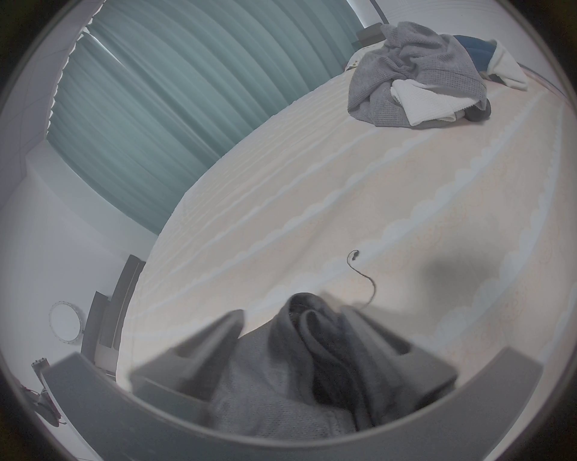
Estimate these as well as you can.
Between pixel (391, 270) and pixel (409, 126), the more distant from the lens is pixel (409, 126).
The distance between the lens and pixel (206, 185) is 68.0 cm.
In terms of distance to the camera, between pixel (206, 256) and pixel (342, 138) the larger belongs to pixel (206, 256).
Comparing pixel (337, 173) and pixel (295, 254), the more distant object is pixel (337, 173).
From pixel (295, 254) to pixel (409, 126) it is 21.7 cm.
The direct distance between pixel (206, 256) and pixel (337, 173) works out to 25.0 cm.
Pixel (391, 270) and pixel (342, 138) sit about 21.7 cm from each other.
